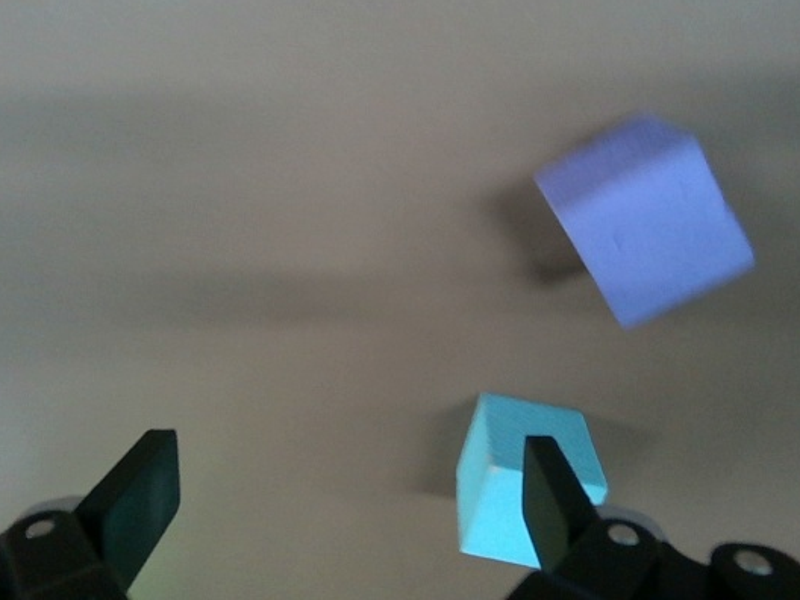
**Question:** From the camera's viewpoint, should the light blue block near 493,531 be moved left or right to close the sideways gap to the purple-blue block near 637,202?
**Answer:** right

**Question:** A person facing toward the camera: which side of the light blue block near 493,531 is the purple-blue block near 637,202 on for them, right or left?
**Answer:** left

